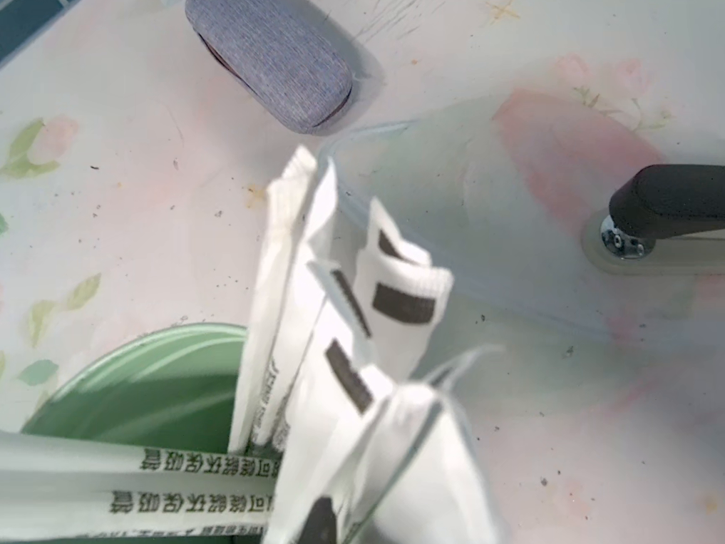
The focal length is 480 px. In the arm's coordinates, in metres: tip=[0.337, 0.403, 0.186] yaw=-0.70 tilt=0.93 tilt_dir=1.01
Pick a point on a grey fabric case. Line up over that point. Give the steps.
Grey fabric case: pixel (283, 59)
Spot straight below the gripper: (419, 501)
Offset right in the picture ≈ -0.078 m
Offset up in the picture ≈ 0.251 m
Picture right, in the arm's axes = (cos(yaw), sin(yaw)) = (cos(-0.70), sin(-0.70)) = (0.765, -0.644)
Picture up, in the arm's axes = (-sin(yaw), cos(yaw)) = (0.644, 0.765)
Move = offset right · picture right + offset up · picture up = -0.078 · (0.765, -0.644) + 0.251 · (0.644, 0.765) = (0.102, 0.242) m
New position = tip + move = (0.337, 0.403) + (0.102, 0.242) = (0.439, 0.645) m
Length of the move = √(0.102² + 0.242²) = 0.263 m
Lined up already (within 0.02 m)? 0.263 ≥ 0.02, so no
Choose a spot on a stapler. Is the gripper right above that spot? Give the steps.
Stapler: pixel (691, 219)
Spot straight below the gripper: (419, 501)
Offset right in the picture ≈ 0.132 m
Offset up in the picture ≈ 0.109 m
Picture right, in the arm's axes = (cos(yaw), sin(yaw)) = (cos(-0.70), sin(-0.70)) = (0.765, -0.644)
Picture up, in the arm's axes = (-sin(yaw), cos(yaw)) = (0.644, 0.765)
Move = offset right · picture right + offset up · picture up = 0.132 · (0.765, -0.644) + 0.109 · (0.644, 0.765) = (0.171, -0.002) m
New position = tip + move = (0.337, 0.403) + (0.171, -0.002) = (0.508, 0.401) m
Length of the move = √(0.171² + (-0.002)²) = 0.171 m
Lined up (within 0.02 m)? 0.171 ≥ 0.02, so no
